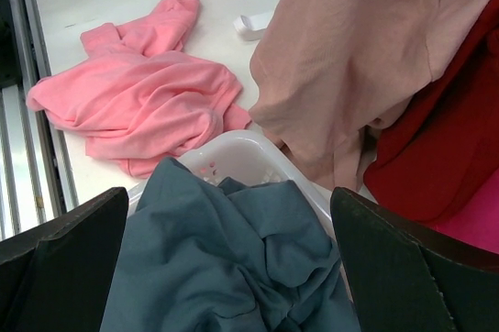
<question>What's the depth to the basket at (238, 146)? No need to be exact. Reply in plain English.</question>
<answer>34 centimetres, roughly.</answer>
